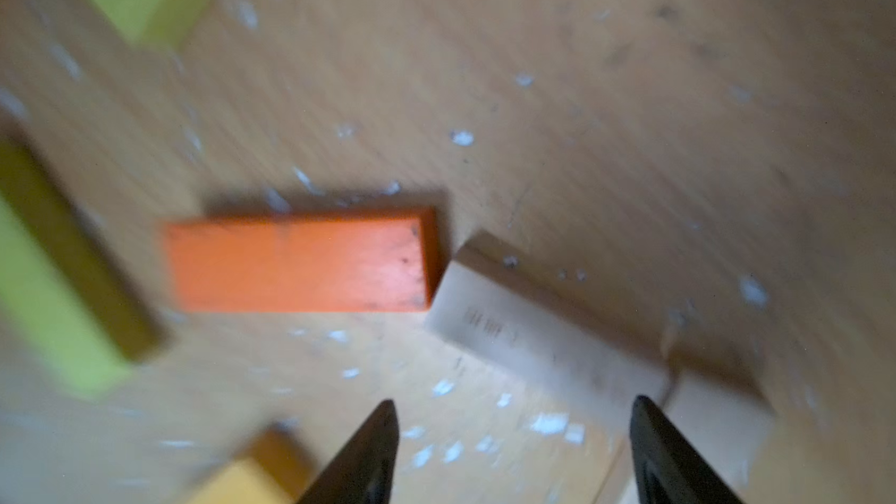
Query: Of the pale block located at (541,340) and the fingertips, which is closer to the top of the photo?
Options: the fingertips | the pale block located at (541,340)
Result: the pale block located at (541,340)
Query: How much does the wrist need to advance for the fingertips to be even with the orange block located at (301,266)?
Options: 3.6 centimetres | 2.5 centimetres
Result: 2.5 centimetres
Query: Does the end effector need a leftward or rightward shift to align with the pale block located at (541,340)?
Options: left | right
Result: right
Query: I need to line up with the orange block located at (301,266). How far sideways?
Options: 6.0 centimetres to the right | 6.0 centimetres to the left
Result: 6.0 centimetres to the left
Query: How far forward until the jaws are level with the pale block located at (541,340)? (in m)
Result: 0.018 metres
